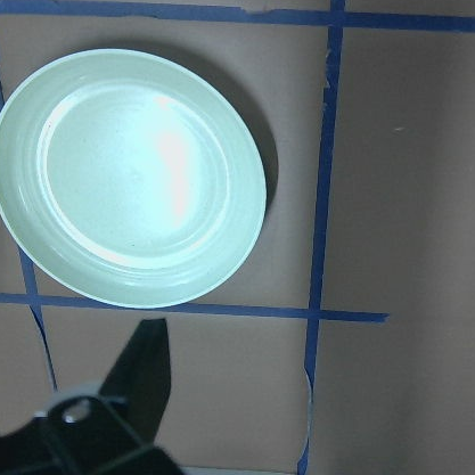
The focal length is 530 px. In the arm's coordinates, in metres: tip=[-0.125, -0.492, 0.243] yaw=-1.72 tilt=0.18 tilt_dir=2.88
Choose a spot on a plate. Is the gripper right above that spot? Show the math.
Plate: pixel (127, 175)
Spot straight below the gripper: (318, 129)
Offset right in the picture: about -0.141 m
Offset up in the picture: about -0.032 m
Picture right, in the arm's axes = (cos(yaw), sin(yaw)) = (cos(-1.72), sin(-1.72)) = (-0.149, -0.989)
Picture up, in the arm's axes = (-sin(yaw), cos(yaw)) = (0.989, -0.149)
Move = offset right * picture right + offset up * picture up = -0.141 * (-0.149, -0.989) + (-0.032) * (0.989, -0.149) = (-0.011, 0.144) m
New position = tip + move = (-0.125, -0.492) + (-0.011, 0.144) = (-0.136, -0.348) m
Length of the move = sqrt((-0.011)^2 + 0.144^2) = 0.144 m
Lined up (within 0.02 m)? 0.144 >= 0.02, so no
